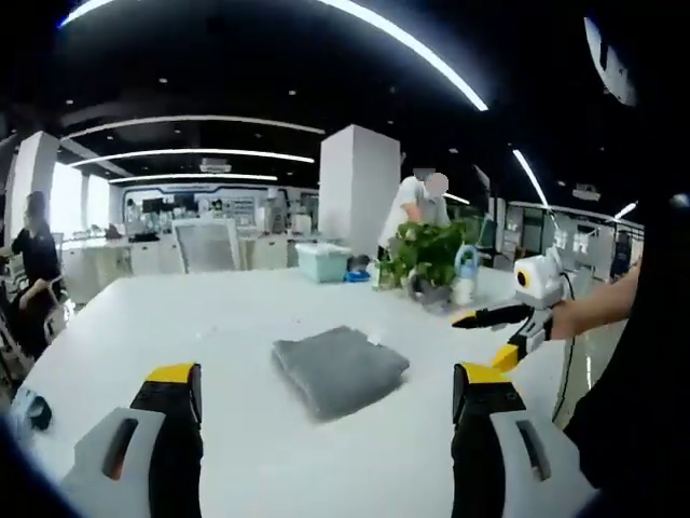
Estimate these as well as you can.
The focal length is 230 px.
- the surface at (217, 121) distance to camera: 3077 mm.
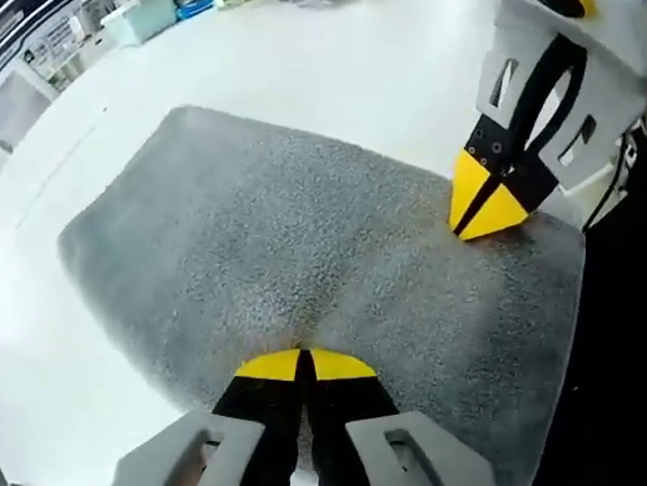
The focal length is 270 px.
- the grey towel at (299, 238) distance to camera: 144 mm.
